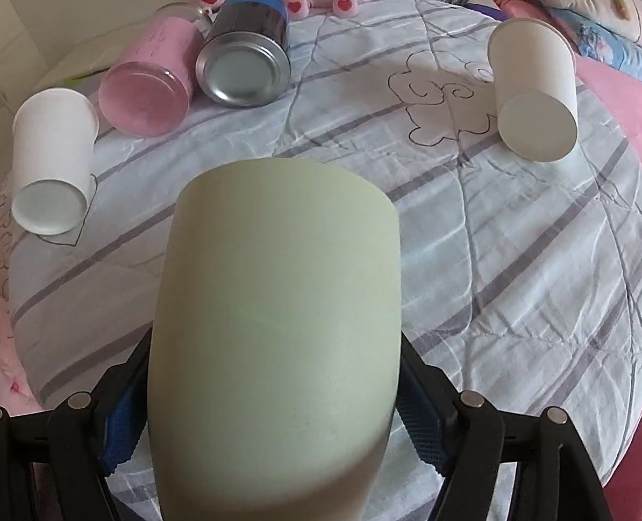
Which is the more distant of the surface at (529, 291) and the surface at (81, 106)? The surface at (81, 106)
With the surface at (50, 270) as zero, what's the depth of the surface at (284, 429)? Around -0.091 metres
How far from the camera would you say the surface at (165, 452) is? Around 0.067 metres
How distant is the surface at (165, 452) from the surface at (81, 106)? Around 0.228 metres
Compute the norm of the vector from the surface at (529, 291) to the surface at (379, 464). Around 0.104 metres
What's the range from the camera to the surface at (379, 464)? Around 0.081 metres
